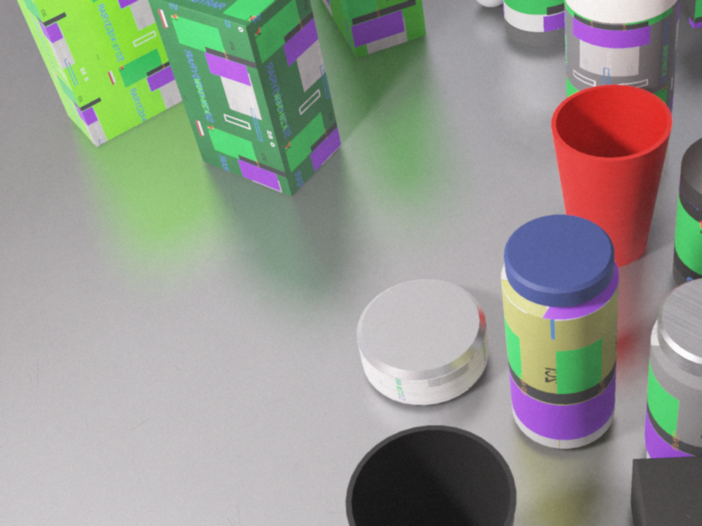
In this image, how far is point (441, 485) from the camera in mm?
588

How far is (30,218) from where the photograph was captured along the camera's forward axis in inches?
35.18

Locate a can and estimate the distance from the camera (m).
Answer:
[423,342], 0.694 m

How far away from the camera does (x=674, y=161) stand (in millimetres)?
820

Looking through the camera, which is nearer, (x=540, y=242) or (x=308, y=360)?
(x=540, y=242)

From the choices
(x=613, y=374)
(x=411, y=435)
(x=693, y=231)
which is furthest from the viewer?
(x=693, y=231)

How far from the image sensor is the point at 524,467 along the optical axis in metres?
0.660

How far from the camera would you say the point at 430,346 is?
0.691 metres

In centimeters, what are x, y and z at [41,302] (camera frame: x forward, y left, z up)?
(82.4, 23.6, -3.0)

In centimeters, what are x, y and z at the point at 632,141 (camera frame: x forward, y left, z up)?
(73.9, -19.3, 8.3)

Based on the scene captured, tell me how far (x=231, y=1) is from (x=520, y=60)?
28.5cm

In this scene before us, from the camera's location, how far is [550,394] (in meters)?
0.620

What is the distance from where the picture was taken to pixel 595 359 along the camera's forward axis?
23.65 inches

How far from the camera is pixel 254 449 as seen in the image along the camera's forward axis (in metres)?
0.700

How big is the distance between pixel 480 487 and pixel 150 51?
0.520 meters

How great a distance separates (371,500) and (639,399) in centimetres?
20.9

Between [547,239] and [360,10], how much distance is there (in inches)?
16.73

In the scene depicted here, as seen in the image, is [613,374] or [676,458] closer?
[676,458]
